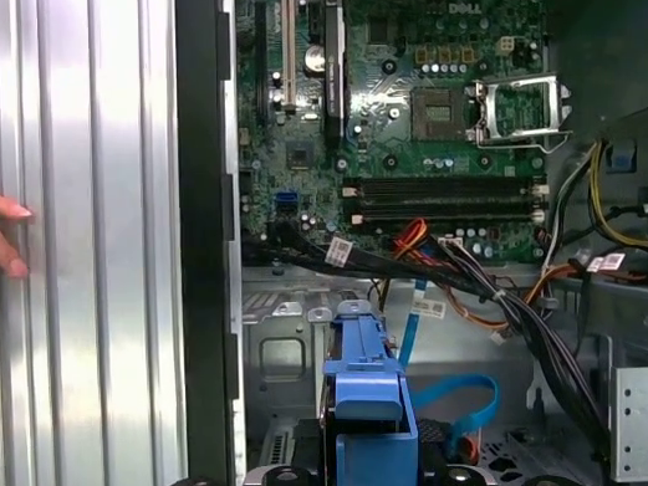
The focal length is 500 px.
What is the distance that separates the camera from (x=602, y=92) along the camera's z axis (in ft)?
1.070

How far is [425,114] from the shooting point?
0.389 metres

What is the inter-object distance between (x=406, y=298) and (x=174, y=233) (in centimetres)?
19.3

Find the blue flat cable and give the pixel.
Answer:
(440,387)

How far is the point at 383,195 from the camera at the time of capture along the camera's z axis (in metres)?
0.381

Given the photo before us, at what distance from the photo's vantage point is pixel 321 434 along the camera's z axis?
139mm

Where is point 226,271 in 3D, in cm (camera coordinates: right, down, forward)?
(-4.6, 1.4, 23.4)

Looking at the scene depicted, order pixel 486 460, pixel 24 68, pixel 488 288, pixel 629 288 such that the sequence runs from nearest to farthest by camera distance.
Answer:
1. pixel 629 288
2. pixel 488 288
3. pixel 486 460
4. pixel 24 68

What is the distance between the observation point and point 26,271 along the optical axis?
395 millimetres

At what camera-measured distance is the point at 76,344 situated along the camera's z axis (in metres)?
0.402

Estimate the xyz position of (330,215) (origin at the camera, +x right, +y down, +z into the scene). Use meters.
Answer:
(0.005, -0.021, 0.387)

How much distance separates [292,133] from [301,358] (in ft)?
0.590

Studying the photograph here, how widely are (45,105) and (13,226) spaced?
10.1 centimetres

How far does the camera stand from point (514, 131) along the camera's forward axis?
38.4 centimetres

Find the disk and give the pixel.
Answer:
[370,384]

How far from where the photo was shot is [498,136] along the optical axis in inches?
15.01

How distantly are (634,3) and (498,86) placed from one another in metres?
0.106

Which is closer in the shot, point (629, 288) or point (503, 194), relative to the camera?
point (629, 288)

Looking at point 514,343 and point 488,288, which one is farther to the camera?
point 514,343
